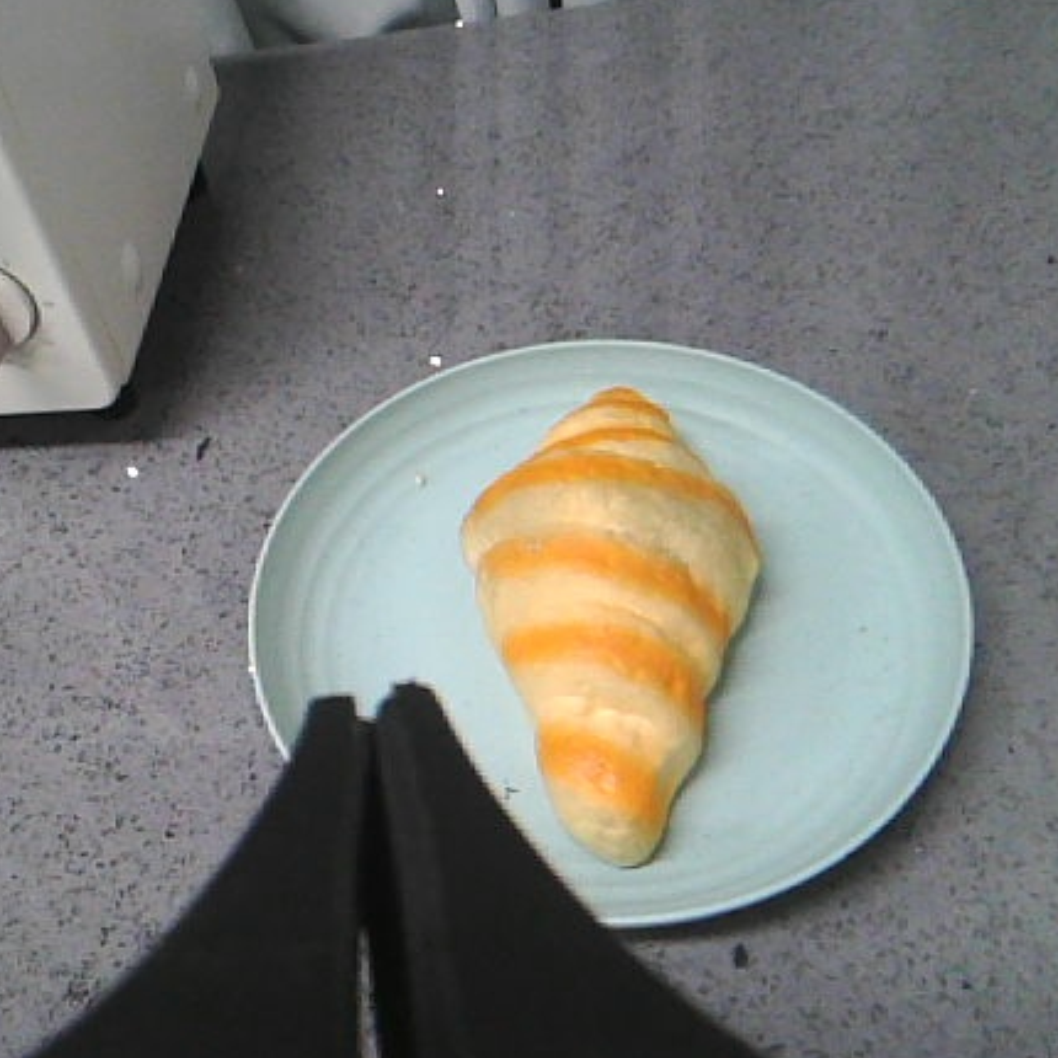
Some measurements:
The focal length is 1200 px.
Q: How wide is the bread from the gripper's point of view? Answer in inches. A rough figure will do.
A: In reality, the bread is 3 in wide.
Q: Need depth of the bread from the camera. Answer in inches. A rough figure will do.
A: In camera coordinates, the bread has a depth of 13 in.
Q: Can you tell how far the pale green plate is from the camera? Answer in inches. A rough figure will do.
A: As far as I can tell, the pale green plate is 13 in from the camera.
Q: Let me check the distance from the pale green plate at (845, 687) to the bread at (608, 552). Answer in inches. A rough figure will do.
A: The distance separating the pale green plate at (845, 687) and the bread at (608, 552) is roughly 3 in.
